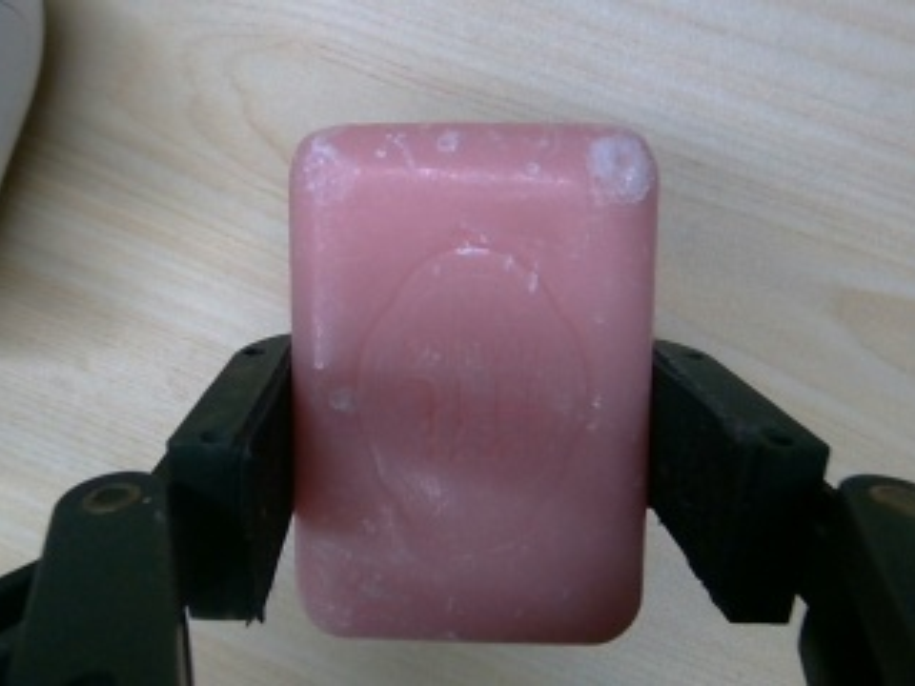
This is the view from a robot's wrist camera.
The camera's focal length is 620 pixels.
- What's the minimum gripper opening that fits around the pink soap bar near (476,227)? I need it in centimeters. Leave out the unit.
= 4.8
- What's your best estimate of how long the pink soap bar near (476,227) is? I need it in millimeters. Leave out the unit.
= 70
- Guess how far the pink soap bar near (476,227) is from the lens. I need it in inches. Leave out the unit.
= 3.2
